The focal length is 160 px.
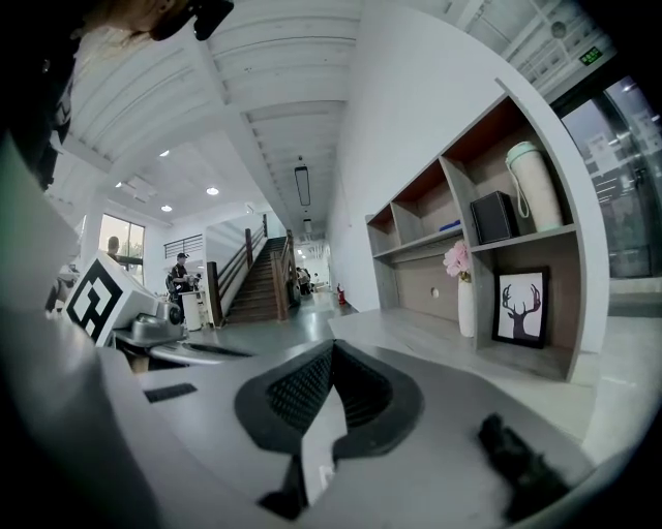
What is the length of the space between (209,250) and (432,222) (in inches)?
144.74

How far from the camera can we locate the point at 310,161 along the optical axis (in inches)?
91.47

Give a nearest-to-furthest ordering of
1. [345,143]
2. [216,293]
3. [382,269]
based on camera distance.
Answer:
[382,269] < [345,143] < [216,293]

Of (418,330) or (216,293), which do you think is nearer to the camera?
(418,330)

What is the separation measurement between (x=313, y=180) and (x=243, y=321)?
10.279ft

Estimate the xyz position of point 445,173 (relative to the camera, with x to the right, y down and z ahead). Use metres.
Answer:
(0.302, -0.252, 0.339)

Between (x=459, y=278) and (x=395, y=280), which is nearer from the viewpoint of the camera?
(x=459, y=278)

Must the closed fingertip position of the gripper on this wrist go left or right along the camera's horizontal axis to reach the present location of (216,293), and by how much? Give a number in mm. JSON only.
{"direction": "left", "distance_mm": 2346}

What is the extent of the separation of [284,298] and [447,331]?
2740 mm

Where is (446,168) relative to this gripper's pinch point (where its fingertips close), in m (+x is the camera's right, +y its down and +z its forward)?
(0.310, -0.314, 0.226)

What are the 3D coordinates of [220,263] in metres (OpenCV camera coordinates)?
(-2.550, -0.010, 3.022)

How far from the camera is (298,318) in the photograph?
8.900ft

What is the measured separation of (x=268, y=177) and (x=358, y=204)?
5.987 ft

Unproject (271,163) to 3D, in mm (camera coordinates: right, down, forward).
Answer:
(-1039, -1647, 2182)

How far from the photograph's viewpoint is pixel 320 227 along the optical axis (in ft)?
14.502

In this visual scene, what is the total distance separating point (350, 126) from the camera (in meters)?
1.327

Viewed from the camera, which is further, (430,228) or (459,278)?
(430,228)

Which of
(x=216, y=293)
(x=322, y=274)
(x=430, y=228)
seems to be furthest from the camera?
(x=322, y=274)

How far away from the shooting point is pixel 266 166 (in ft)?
7.091

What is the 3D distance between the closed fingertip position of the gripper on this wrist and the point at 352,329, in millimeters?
641

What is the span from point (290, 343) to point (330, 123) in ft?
9.149

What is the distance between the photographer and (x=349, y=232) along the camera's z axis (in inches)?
83.96

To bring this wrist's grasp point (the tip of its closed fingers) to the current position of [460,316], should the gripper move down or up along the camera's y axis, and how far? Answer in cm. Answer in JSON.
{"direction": "down", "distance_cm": 11.5}

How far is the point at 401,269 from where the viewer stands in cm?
86.1

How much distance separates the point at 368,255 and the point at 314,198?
2.624m

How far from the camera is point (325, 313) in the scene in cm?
283.3

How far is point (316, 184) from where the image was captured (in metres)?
2.985
